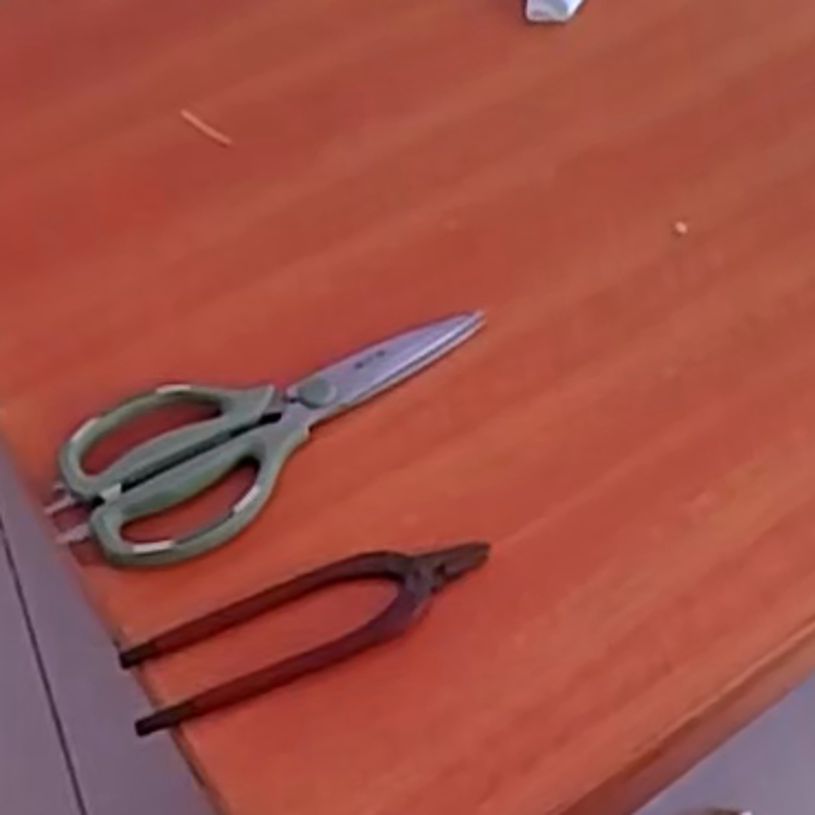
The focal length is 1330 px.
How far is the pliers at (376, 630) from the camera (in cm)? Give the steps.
Edges: (137, 732), (488, 547)
True span parallel to the image plane ~ 17.1 cm
Span in pixels = sqrt((488 - 137)**2 + (732 - 547)**2) = 397 px
Distance = focal length * true span / span in pixels = 1330 * 17.1 / 397 = 57.3 cm
